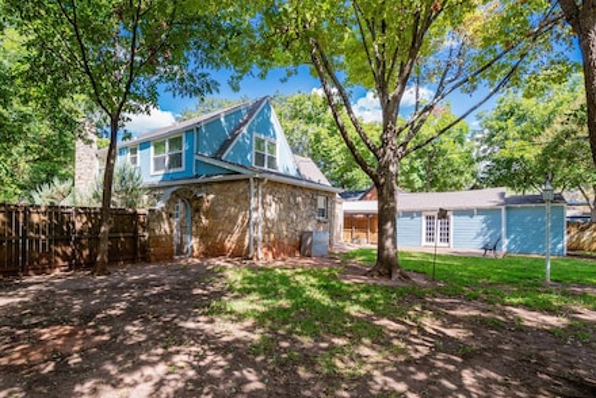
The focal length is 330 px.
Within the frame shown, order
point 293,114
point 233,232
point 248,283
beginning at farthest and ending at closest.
point 293,114 > point 233,232 > point 248,283

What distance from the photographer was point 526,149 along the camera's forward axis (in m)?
19.4

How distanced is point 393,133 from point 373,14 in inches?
113

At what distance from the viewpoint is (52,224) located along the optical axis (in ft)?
29.5

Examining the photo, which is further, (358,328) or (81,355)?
(358,328)

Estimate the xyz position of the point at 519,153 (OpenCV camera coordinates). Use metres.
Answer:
(12.18, -2.40, 19.74)

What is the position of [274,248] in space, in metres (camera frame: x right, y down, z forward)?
(-0.95, 1.92, 12.52)

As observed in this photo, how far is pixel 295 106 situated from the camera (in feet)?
108

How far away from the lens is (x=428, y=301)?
259 inches

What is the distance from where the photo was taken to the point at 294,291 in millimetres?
6987

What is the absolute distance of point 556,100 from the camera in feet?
69.9

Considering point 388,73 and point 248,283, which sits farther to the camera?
point 388,73

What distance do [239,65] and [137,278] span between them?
6685 mm

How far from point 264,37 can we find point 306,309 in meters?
6.80

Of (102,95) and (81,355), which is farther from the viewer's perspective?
(102,95)

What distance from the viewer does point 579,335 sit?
194 inches

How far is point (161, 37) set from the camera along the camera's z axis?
9117 millimetres

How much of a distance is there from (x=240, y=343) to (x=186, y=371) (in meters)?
0.91

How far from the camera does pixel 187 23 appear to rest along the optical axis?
9056 mm

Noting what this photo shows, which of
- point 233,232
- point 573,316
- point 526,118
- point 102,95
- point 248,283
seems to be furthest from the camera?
point 526,118

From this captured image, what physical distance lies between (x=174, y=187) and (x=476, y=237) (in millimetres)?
17266

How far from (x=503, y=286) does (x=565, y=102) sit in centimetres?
1788

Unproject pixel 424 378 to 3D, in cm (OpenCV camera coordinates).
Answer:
(130, 187, 344)
